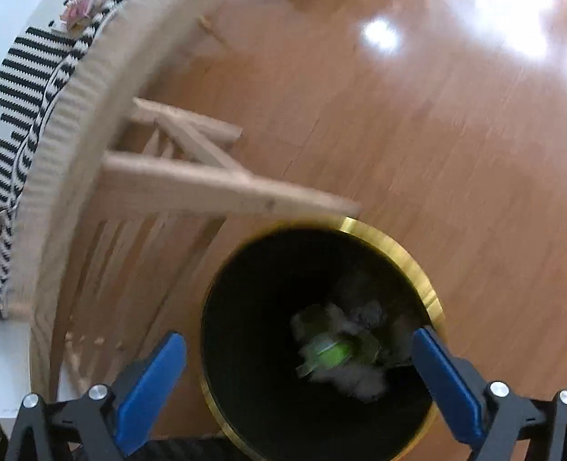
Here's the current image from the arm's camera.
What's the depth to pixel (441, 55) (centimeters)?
about 39.7 centimeters
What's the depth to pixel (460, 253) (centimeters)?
about 36.0 centimeters
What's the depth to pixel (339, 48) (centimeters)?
about 50.8 centimeters
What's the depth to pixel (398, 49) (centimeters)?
about 44.1 centimeters
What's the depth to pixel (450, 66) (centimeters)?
about 38.8 centimeters
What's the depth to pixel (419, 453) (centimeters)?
about 33.1 centimeters
